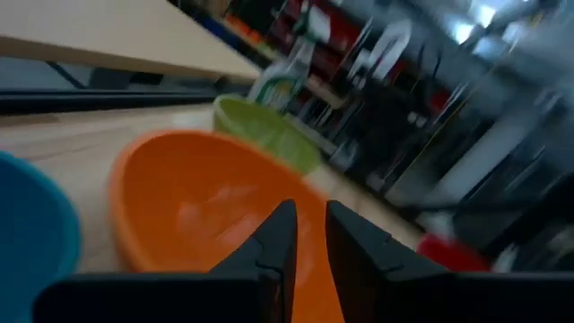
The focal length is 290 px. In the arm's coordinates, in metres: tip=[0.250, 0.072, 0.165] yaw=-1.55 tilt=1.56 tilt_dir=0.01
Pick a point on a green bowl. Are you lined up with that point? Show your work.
Green bowl: at (246, 120)
Spot straight below the gripper: below the picture
Offset right in the picture ≈ -0.041 m
Offset up in the picture ≈ 0.411 m
Picture right, in the arm's axes = (cos(yaw), sin(yaw)) = (cos(-1.55), sin(-1.55)) = (0.021, -1.000)
Picture up, in the arm's axes = (-sin(yaw), cos(yaw)) = (1.000, 0.021)
Move = offset right × picture right + offset up × picture up = -0.041 × (0.021, -1.000) + 0.411 × (1.000, 0.021) = (0.410, 0.050) m
Goal = tip + move = (0.250, 0.072) + (0.410, 0.050) = (0.660, 0.122) m
Length of the move = √(0.410² + 0.050²) = 0.413 m
Lined up (within 0.02 m)? 0.413 ≥ 0.02, so no
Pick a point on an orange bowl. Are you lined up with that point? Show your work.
Orange bowl: at (198, 187)
Spot straight below the gripper: below the picture
Offset right in the picture ≈ -0.043 m
Offset up in the picture ≈ 0.174 m
Picture right, in the arm's axes = (cos(yaw), sin(yaw)) = (cos(-1.55), sin(-1.55)) = (0.021, -1.000)
Picture up, in the arm's axes = (-sin(yaw), cos(yaw)) = (1.000, 0.021)
Move = offset right × picture right + offset up × picture up = -0.043 × (0.021, -1.000) + 0.174 × (1.000, 0.021) = (0.173, 0.047) m
Goal = tip + move = (0.250, 0.072) + (0.173, 0.047) = (0.423, 0.119) m
Length of the move = √(0.173² + 0.047²) = 0.179 m
Lined up (within 0.02 m)? 0.179 ≥ 0.02, so no
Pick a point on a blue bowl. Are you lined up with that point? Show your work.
Blue bowl: at (39, 219)
Spot straight below the gripper: below the picture
Offset right in the picture ≈ -0.110 m
Offset up in the picture ≈ 0.052 m
Picture right, in the arm's axes = (cos(yaw), sin(yaw)) = (cos(-1.55), sin(-1.55)) = (0.021, -1.000)
Picture up, in the arm's axes = (-sin(yaw), cos(yaw)) = (1.000, 0.021)
Move = offset right × picture right + offset up × picture up = -0.110 × (0.021, -1.000) + 0.052 × (1.000, 0.021) = (0.050, 0.111) m
Goal = tip + move = (0.250, 0.072) + (0.050, 0.111) = (0.300, 0.183) m
Length of the move = √(0.050² + 0.111²) = 0.122 m
Lined up (within 0.02 m)? 0.122 ≥ 0.02, so no
